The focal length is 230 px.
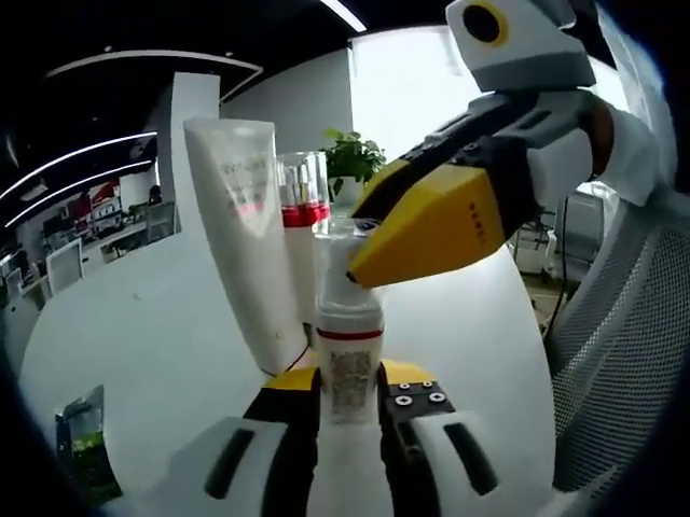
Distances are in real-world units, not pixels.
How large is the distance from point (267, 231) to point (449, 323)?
19.5cm

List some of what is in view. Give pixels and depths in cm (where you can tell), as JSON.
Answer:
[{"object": "tall white tube", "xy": [243, 232], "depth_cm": 10.0}, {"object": "round white table", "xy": [140, 345]}, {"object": "white bottle", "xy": [347, 372], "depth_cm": 9.0}, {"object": "mesh chair", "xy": [626, 355]}, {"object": "red collar", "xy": [301, 218], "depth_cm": 14.1}, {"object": "potted plant", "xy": [356, 162], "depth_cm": 88.3}]

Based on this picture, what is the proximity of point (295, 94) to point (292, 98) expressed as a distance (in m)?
0.08

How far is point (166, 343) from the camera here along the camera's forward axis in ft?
0.62

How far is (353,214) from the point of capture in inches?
3.91

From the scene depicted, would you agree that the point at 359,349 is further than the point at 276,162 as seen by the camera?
No

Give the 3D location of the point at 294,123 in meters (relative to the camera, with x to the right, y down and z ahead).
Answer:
(-0.713, -1.786, 2.556)

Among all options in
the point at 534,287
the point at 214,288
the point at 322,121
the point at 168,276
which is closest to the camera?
the point at 214,288

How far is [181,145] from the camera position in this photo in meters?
1.94

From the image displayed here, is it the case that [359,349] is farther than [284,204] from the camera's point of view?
No

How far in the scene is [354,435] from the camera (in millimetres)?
115

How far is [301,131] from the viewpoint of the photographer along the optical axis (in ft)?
8.42

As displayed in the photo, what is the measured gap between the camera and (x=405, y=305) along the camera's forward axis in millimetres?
254

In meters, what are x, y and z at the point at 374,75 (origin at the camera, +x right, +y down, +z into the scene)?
(0.299, -2.140, 2.014)

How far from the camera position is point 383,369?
0.10 m

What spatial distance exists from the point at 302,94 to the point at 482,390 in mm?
3263

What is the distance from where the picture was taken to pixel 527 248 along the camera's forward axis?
1599mm

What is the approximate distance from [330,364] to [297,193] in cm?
10.5
